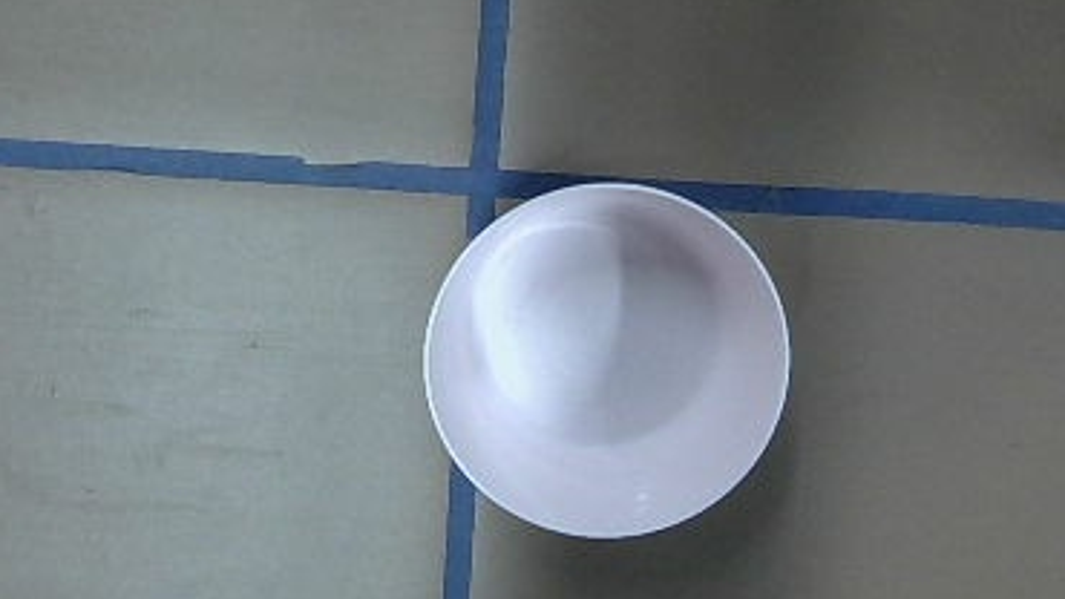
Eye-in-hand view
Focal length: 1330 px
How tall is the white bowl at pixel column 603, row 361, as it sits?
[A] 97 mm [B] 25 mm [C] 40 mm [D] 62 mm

C

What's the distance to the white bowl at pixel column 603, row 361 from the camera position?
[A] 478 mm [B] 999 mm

A

